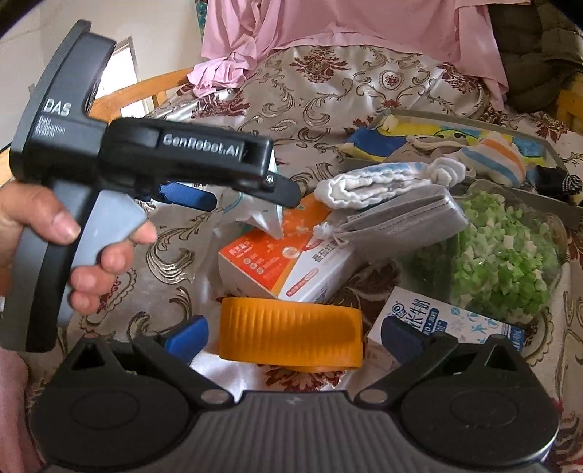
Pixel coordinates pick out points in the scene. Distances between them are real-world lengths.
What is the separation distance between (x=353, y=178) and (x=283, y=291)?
0.101m

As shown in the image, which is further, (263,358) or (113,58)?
(113,58)

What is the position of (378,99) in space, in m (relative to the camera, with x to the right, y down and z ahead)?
(0.179, -0.332, 0.500)

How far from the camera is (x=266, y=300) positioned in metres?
0.162

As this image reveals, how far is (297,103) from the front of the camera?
0.521m

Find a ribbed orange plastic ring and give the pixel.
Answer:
(291, 336)

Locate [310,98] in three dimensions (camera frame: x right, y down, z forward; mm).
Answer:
(33, -335, 520)

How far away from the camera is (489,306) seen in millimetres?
165

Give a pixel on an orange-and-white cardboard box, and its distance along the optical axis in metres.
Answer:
[280,262], 0.197 metres

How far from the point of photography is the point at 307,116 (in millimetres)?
502

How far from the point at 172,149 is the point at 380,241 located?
14.3 cm

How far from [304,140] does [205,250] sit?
0.325 meters

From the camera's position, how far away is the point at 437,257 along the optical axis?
191mm

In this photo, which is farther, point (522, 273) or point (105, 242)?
point (522, 273)

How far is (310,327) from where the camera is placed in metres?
0.159

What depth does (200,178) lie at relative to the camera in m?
0.120

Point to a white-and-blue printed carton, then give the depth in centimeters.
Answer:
[455,320], 15.8 centimeters

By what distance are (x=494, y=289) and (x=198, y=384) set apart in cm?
20.3

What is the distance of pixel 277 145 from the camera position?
0.458 metres

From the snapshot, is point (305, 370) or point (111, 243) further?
point (305, 370)
